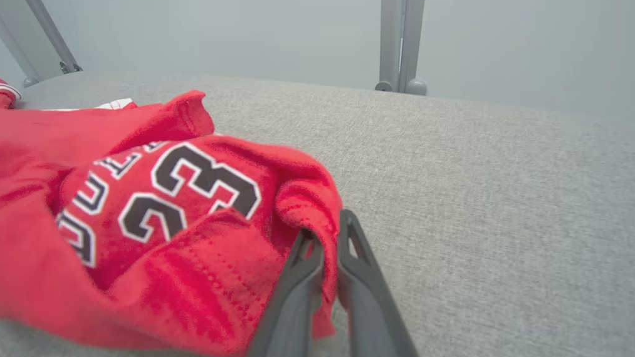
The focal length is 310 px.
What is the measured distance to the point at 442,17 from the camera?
1.735 ft

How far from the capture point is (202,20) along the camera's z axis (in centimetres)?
70.2

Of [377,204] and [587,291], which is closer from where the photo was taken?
[587,291]

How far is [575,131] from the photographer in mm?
232

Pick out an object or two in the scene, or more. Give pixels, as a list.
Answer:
- clamped hem [320, 201]

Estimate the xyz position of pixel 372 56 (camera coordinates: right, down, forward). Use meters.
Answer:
(0.108, -0.235, 0.608)

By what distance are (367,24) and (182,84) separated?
0.365 metres

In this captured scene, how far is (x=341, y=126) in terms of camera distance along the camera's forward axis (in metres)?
0.258

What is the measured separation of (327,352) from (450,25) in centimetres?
56.9

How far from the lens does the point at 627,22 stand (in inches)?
16.79

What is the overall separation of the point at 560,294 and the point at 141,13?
93.1 centimetres

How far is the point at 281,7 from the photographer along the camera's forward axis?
61.7 centimetres

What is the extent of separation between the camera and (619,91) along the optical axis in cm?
47.9

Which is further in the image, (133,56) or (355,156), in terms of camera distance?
(133,56)

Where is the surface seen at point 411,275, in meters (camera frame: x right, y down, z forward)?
(0.045, 0.047, 0.145)

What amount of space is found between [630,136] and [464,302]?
20.9 cm

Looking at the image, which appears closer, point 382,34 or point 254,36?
point 382,34

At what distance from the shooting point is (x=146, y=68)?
864mm
